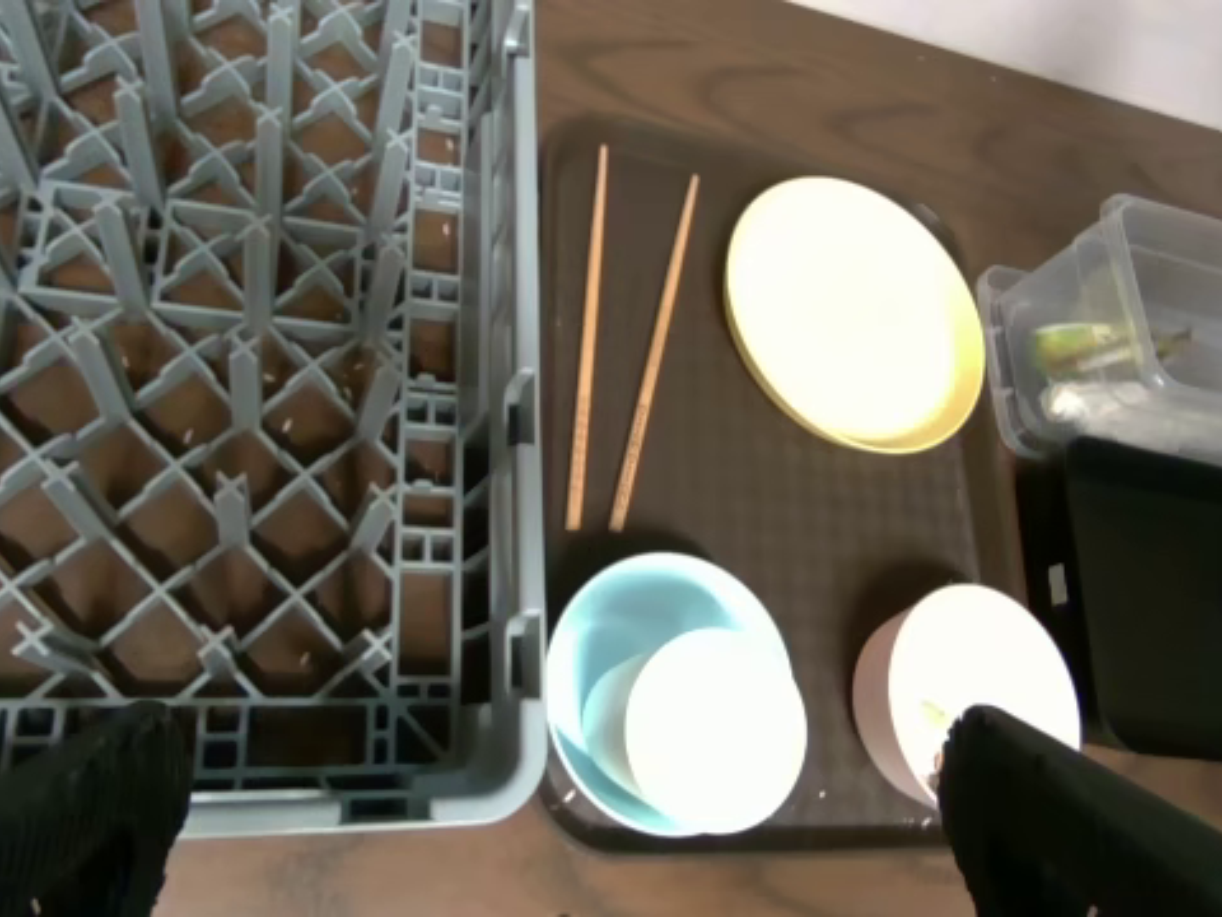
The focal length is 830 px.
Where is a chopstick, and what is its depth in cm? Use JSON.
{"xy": [681, 245], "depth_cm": 49.6}
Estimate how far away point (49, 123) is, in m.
0.38
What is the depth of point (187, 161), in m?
0.40
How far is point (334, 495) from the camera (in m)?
0.38
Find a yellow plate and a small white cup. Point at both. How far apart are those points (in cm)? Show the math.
Yellow plate: pixel (856, 327), depth ≈ 51.7 cm
Small white cup: pixel (691, 714), depth ≈ 31.7 cm
Gap in the image plane ≈ 22.7 cm
Depth gap = 51.7 - 31.7 = 20.0 cm
Total distance = √(gap in the image plane² + depth gap²) = √(22.7² + 20.0²) = 30.3 cm
